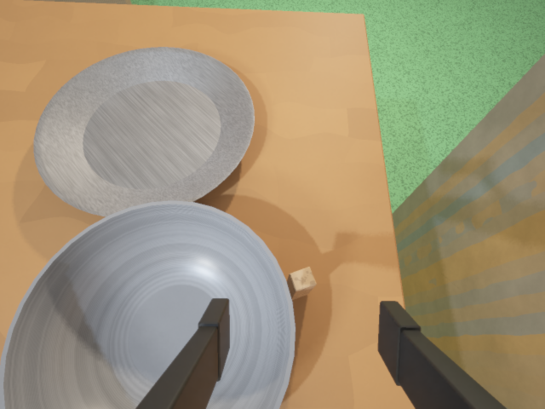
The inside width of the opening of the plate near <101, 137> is 225 millimetres.
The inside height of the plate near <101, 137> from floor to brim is 17 millimetres.
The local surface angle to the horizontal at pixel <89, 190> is 24 deg.
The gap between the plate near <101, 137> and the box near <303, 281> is 109 millimetres.
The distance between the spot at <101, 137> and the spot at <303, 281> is 269 millimetres.
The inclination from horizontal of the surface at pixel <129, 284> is 33 deg.
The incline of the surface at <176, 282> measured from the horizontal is 8 deg.
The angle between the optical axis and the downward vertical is 25 deg.
